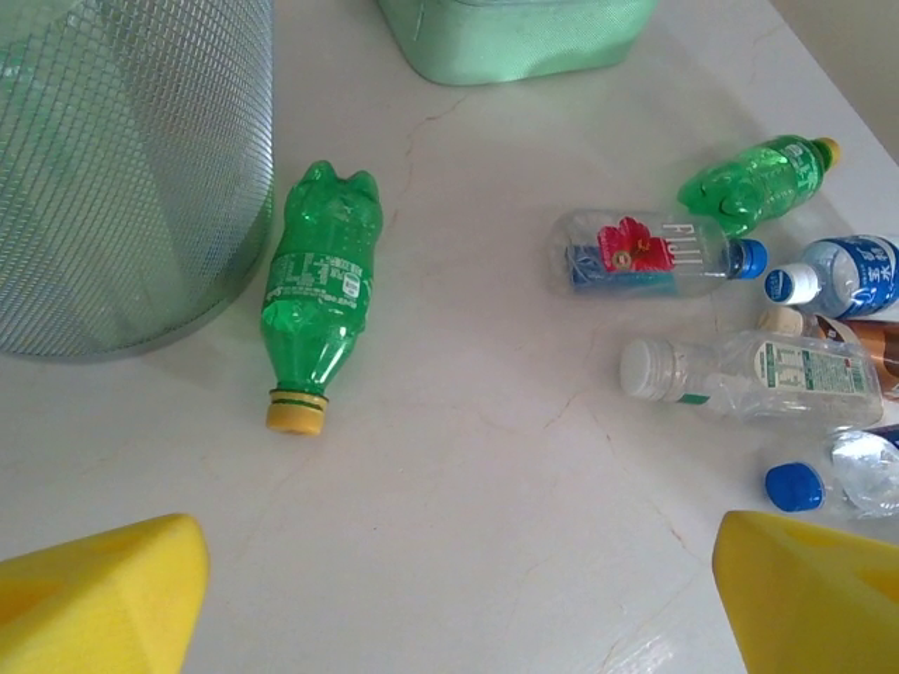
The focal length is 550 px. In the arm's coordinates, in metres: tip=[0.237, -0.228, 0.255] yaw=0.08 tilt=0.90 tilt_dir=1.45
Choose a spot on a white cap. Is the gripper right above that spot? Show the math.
White cap: at (648, 358)
Spot straight below the gripper: (354, 571)
Error right in the picture ≈ 0.173 m
Error up in the picture ≈ 0.124 m
Picture right, in the arm's axes = (cos(yaw), sin(yaw)) = (cos(0.08), sin(0.08)) = (0.997, 0.080)
Picture up, in the arm's axes = (-sin(yaw), cos(yaw)) = (-0.080, 0.997)
Move = error right × picture right + error up × picture up = 0.173 × (0.997, 0.080) + 0.124 × (-0.080, 0.997) = (0.163, 0.137) m
Goal = tip + move = (0.237, -0.228) + (0.163, 0.137) = (0.400, -0.091) m
Length of the move = √(0.163² + 0.137²) = 0.213 m
Lined up (within 0.02 m)? 0.213 ≥ 0.02, so no
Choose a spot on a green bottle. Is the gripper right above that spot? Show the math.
Green bottle: at (323, 266)
Spot straight below the gripper: (354, 571)
Error right in the picture ≈ -0.032 m
Error up in the picture ≈ 0.154 m
Picture right, in the arm's axes = (cos(yaw), sin(yaw)) = (cos(0.08), sin(0.08)) = (0.997, 0.080)
Picture up, in the arm's axes = (-sin(yaw), cos(yaw)) = (-0.080, 0.997)
Move = error right × picture right + error up × picture up = -0.032 × (0.997, 0.080) + 0.154 × (-0.080, 0.997) = (-0.044, 0.151) m
Goal = tip + move = (0.237, -0.228) + (-0.044, 0.151) = (0.193, -0.077) m
Length of the move = √((-0.044)² + 0.151²) = 0.157 m
Lined up (within 0.02 m)? 0.157 ≥ 0.02, so no
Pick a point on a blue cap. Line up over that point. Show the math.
Blue cap: at (794, 487)
Spot straight below the gripper: (354, 571)
Error right in the picture ≈ 0.275 m
Error up in the picture ≈ 0.048 m
Picture right, in the arm's axes = (cos(yaw), sin(yaw)) = (cos(0.08), sin(0.08)) = (0.997, 0.080)
Picture up, in the arm's axes = (-sin(yaw), cos(yaw)) = (-0.080, 0.997)
Move = error right × picture right + error up × picture up = 0.275 × (0.997, 0.080) + 0.048 × (-0.080, 0.997) = (0.270, 0.070) m
Goal = tip + move = (0.237, -0.228) + (0.270, 0.070) = (0.507, -0.158) m
Length of the move = √(0.270² + 0.070²) = 0.279 m
Lined up to begin with (within 0.02 m)? 0.279 ≥ 0.02, so no
